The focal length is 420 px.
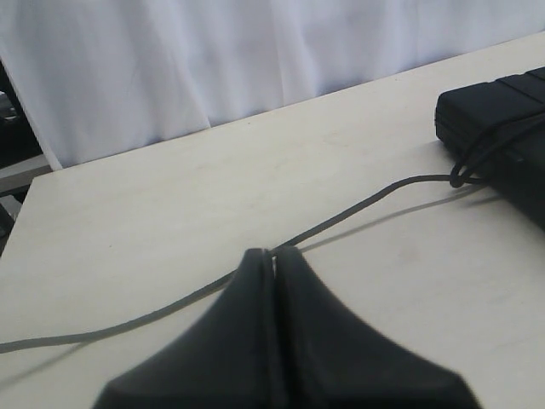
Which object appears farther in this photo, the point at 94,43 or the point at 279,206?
the point at 94,43

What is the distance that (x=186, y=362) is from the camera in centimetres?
6.3

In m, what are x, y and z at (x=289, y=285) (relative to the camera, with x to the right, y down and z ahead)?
(0.004, 0.022, 0.092)

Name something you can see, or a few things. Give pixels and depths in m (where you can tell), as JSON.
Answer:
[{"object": "cord", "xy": [366, 205]}, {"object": "case", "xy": [502, 128], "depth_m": 0.402}]

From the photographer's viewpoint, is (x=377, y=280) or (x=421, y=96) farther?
(x=421, y=96)

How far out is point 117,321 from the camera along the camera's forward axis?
372 millimetres

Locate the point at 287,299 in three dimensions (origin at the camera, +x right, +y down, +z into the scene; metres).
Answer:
(0.003, 0.024, 0.087)

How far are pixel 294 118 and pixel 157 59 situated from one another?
21.9 cm

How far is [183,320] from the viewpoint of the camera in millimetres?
359

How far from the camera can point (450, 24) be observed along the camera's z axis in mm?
724

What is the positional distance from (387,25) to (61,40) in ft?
1.610

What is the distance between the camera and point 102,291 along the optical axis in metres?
0.407

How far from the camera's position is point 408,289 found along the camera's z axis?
0.341m

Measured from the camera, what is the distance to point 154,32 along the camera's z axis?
1.908 feet

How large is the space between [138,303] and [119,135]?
34.3 centimetres

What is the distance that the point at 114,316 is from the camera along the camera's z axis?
37.7cm

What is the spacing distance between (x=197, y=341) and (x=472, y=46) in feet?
2.701

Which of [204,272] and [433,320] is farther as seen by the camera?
[204,272]
